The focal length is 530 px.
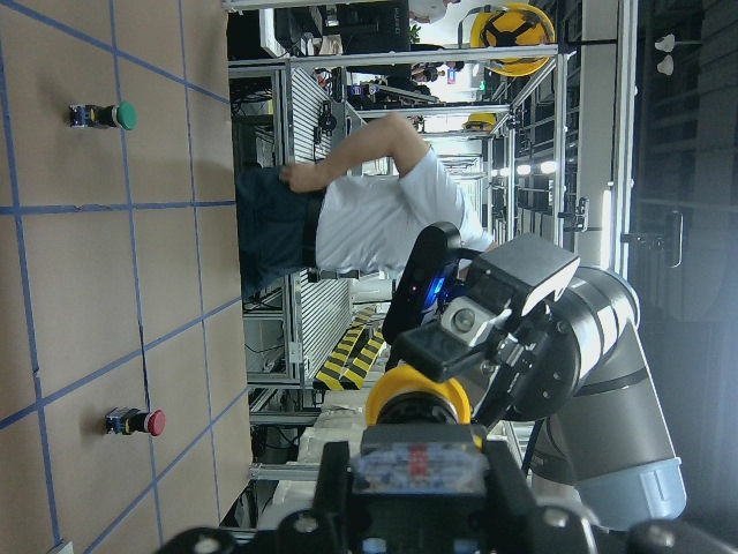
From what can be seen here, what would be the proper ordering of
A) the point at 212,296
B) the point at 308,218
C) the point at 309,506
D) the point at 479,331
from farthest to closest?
the point at 308,218, the point at 212,296, the point at 479,331, the point at 309,506

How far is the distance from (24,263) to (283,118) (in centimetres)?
139.2

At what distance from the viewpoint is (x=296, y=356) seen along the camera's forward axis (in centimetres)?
209.1

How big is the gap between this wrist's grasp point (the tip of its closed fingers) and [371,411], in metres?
0.042

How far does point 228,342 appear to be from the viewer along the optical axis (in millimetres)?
1278

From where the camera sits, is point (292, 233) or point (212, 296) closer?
point (212, 296)

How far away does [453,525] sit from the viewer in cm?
13.2

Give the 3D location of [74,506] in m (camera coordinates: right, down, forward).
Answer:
(-0.406, 0.309, 0.726)

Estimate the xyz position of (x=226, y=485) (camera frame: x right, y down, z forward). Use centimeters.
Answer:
(-34.3, 48.5, 125.9)

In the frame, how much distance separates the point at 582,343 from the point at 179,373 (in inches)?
35.67

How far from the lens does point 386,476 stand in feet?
0.461

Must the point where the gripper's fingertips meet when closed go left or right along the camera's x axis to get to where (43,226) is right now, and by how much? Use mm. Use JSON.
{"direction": "left", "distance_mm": 426}

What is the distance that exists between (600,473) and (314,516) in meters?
0.338

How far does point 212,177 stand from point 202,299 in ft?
0.901

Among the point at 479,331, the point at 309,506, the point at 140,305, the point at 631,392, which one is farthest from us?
the point at 140,305

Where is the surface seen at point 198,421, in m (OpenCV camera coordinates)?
(-0.360, 0.296, 1.111)

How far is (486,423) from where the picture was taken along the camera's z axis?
0.827 ft

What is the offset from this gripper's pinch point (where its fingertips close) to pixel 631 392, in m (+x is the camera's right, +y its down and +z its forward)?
(0.172, 0.023, 0.220)

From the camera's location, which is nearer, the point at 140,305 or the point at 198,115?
the point at 140,305

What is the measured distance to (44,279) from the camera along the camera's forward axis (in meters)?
0.673

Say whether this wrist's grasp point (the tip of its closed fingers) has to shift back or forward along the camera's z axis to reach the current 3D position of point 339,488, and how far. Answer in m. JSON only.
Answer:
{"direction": "back", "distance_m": 0.032}

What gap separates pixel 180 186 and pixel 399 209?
2.342ft

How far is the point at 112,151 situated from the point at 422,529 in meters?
0.837

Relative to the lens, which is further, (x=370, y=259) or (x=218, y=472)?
(x=370, y=259)

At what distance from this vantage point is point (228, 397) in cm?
127.7

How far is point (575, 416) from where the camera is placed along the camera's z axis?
0.392 m

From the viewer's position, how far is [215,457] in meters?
1.191
